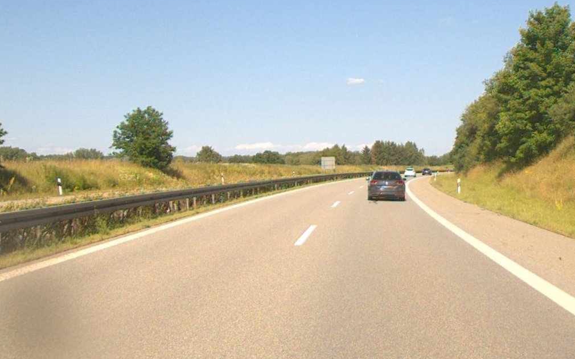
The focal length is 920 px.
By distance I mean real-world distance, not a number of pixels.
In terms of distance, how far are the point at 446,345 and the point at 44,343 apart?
348 centimetres

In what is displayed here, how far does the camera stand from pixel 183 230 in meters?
21.9

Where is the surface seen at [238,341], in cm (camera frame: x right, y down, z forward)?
(-42, 136, 820)

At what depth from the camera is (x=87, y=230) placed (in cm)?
2197

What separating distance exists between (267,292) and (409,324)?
2.70m

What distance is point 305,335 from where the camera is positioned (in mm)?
8464

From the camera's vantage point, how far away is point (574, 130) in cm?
5026

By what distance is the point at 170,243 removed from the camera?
18627mm

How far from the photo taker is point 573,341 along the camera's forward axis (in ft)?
26.7

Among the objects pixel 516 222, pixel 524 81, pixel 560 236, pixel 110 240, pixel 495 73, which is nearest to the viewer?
pixel 110 240

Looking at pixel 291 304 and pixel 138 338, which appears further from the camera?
pixel 291 304

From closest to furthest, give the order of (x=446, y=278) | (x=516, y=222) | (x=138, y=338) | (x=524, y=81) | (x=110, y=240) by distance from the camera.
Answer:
(x=138, y=338)
(x=446, y=278)
(x=110, y=240)
(x=516, y=222)
(x=524, y=81)

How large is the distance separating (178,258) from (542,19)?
52083mm

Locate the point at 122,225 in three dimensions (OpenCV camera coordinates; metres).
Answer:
(-3.96, 1.04, 22.77)

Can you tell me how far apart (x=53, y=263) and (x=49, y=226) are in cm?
434

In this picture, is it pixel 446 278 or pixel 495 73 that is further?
pixel 495 73

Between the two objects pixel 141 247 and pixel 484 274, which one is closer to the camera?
pixel 484 274

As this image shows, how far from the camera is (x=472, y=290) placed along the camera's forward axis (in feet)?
37.7

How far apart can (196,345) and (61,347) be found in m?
1.12

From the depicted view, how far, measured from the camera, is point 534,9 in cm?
6245

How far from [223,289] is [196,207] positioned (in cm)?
2022

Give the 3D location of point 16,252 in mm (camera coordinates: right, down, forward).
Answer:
(-4695, 1221, 16580)

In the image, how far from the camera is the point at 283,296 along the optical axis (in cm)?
1098
